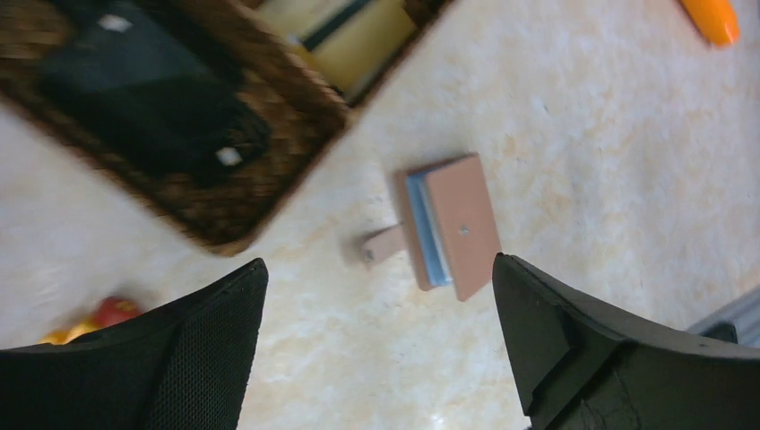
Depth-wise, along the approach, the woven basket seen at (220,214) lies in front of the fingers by 9.3 cm.
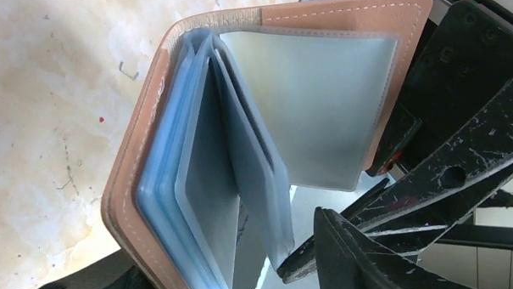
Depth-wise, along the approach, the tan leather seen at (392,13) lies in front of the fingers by 3.5 cm.
